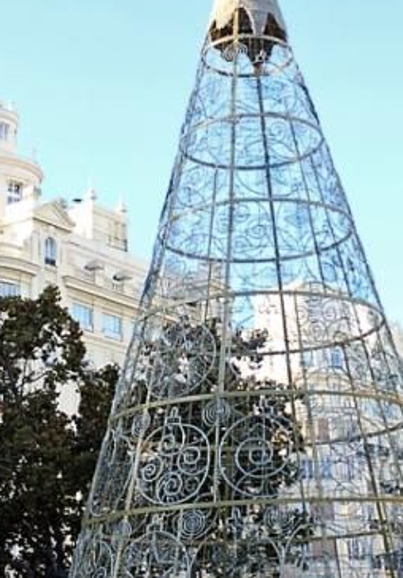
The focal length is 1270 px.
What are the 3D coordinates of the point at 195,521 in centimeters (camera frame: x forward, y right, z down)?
(1794, -8, 331)

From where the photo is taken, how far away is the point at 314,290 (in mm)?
19705

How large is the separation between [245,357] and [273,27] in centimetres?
574

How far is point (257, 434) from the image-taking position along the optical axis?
19.3 metres

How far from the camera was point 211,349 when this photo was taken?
19330mm

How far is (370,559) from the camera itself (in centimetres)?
1901

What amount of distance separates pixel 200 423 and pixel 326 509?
231cm

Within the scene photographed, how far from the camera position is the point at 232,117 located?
20.7 meters

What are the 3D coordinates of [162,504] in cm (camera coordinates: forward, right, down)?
(1832, -56, 312)

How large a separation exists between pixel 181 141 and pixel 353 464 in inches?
239

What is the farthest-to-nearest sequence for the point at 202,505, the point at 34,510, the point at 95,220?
the point at 95,220, the point at 34,510, the point at 202,505

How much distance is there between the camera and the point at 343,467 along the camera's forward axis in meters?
19.7

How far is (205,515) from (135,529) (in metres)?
1.19

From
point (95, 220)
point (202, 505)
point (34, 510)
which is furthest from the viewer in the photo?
point (95, 220)

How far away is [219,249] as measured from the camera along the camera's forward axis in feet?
66.6

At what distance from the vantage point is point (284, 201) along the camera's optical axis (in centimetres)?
1996

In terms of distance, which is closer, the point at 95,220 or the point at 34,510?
the point at 34,510

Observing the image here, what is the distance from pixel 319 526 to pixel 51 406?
15367 mm

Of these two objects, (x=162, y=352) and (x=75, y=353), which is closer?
(x=162, y=352)

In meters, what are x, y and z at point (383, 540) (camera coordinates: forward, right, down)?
(18.87, 2.73, 3.79)

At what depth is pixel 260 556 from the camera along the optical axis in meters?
18.5

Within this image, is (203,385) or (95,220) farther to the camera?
(95,220)

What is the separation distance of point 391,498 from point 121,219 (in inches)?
2119
